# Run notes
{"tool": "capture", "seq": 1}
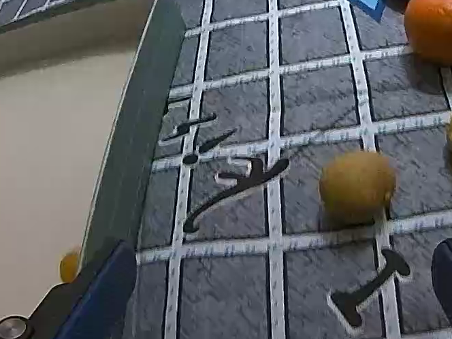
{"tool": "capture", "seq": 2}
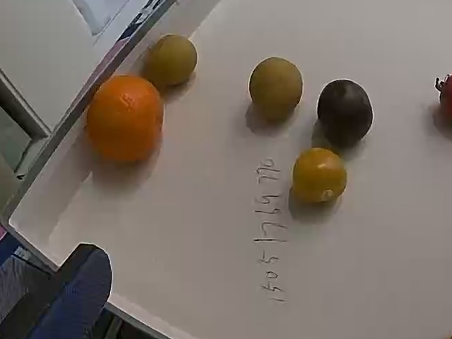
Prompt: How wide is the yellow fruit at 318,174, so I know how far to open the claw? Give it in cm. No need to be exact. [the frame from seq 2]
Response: 2 centimeters.

